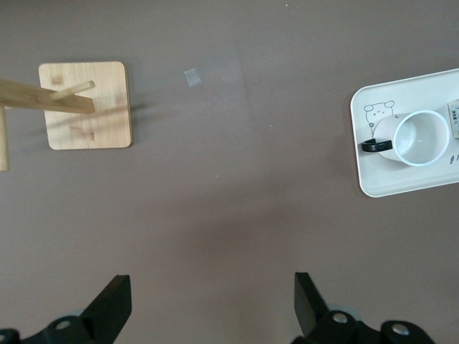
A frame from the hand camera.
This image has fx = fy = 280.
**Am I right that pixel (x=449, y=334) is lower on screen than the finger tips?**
Yes.

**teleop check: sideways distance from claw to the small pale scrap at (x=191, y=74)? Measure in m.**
0.066 m to the left.

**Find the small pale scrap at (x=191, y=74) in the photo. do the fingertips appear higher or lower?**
In the photo, the fingertips appear lower than the small pale scrap at (x=191, y=74).

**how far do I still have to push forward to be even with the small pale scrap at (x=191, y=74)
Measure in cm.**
Looks like 38.1 cm.

